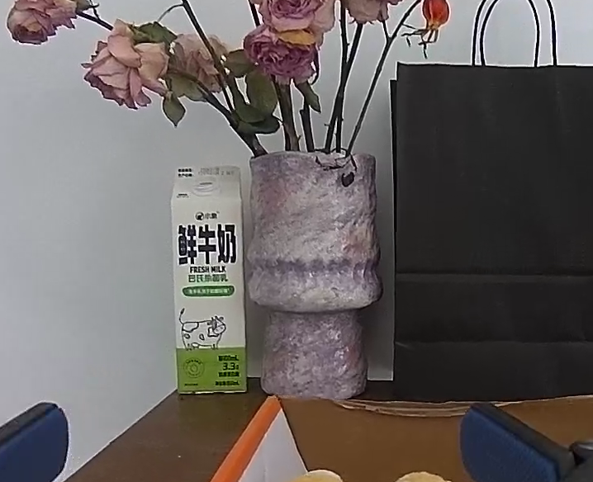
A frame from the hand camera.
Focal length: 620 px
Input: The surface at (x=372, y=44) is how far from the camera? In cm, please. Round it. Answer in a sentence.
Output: The distance from the camera to the surface at (x=372, y=44) is 66 cm.
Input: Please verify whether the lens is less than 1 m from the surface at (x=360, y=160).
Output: yes
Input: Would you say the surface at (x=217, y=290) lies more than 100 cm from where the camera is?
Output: no
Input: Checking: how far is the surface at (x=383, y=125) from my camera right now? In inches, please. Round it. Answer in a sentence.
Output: The distance between the lens and the surface at (x=383, y=125) is 26 in.
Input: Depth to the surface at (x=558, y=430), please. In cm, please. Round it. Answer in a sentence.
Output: Seen from the camera, the surface at (x=558, y=430) lies at a depth of 36 cm.
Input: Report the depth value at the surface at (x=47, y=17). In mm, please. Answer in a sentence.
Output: The depth of the surface at (x=47, y=17) is 533 mm.
